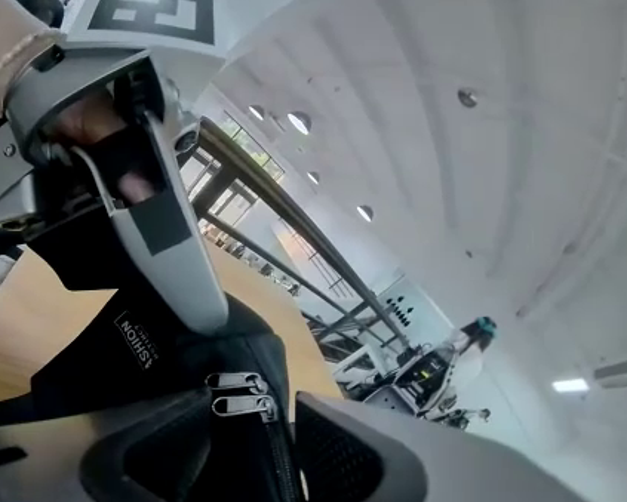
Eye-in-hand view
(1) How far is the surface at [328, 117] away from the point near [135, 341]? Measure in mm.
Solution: The distance is about 5745 millimeters.
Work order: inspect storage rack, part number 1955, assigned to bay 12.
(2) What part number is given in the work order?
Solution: The part number in the work order is 1955.
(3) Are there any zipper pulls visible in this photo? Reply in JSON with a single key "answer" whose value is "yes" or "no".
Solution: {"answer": "yes"}
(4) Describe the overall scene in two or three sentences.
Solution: The view is tilted, showing a bright room with a white ceiling, hanging lamps and windows in the background. In the foreground, a black fabric item with metal zippers lies on a light wood-colored surface, with a grey gripper device and part of a hand at the upper left. Farther back there are metal frames and some equipment.
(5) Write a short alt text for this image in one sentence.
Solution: A tilted gripper-camera view of a black zippered fabric item on a wooden-looking surface in a bright indoor space.
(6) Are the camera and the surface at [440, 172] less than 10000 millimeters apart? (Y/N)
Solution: Y
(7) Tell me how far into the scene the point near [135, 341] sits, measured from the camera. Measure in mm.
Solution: Roughly 90 millimeters.
